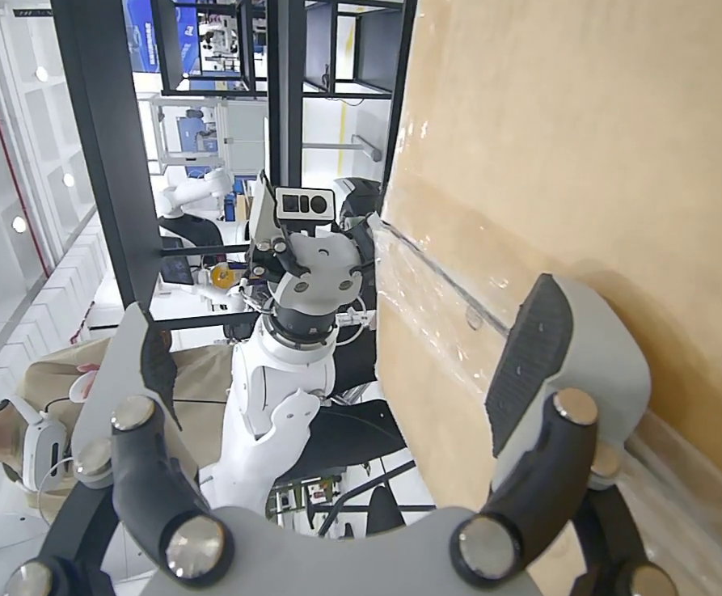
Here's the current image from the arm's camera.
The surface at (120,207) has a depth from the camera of 25.8 inches.
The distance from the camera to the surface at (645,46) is 3.4 inches.
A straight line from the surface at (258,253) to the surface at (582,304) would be 9.5 inches long.
